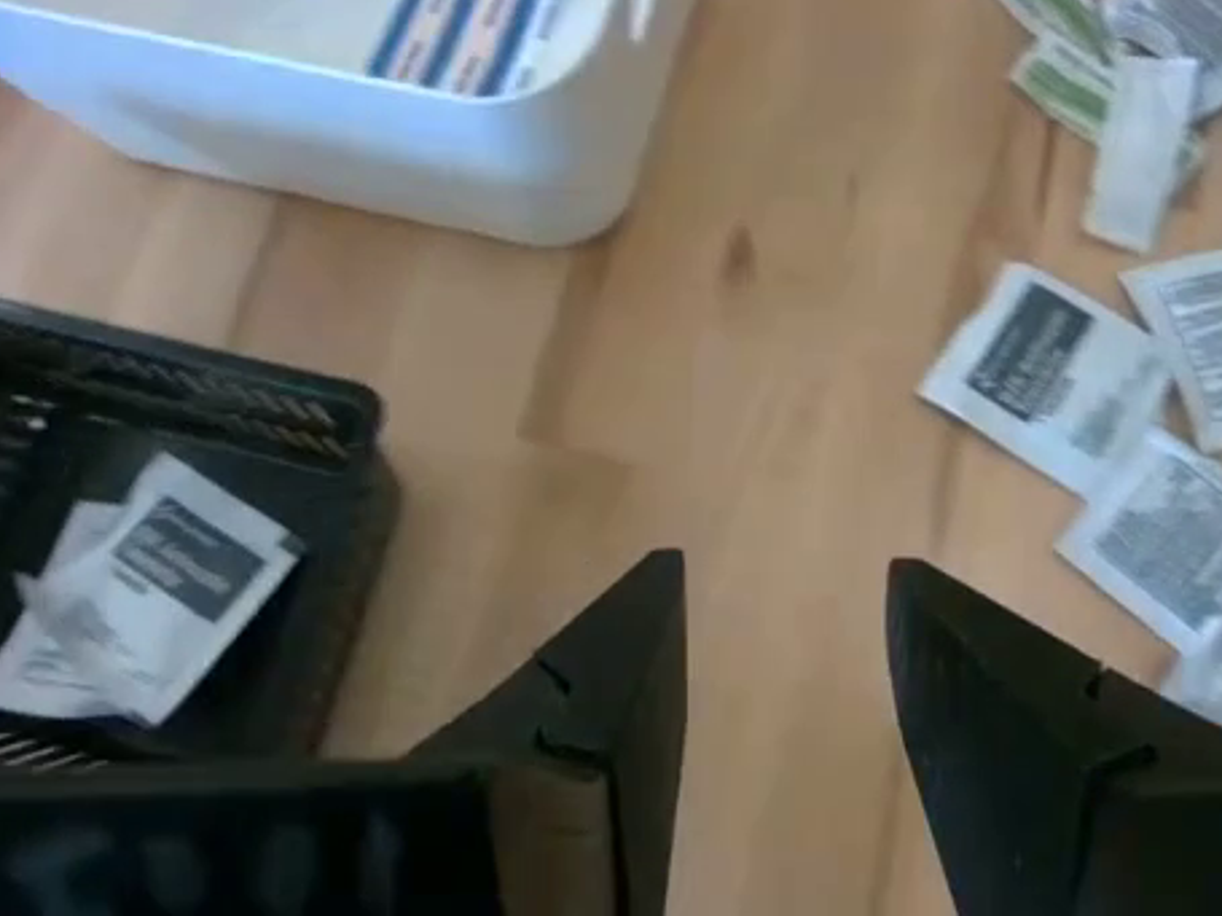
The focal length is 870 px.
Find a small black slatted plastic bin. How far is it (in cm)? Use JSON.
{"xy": [20, 404], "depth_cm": 24.6}
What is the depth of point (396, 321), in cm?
25.4
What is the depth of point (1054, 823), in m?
0.065
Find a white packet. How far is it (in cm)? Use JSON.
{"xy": [1046, 377], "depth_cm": 23.8}
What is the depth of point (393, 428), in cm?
24.6
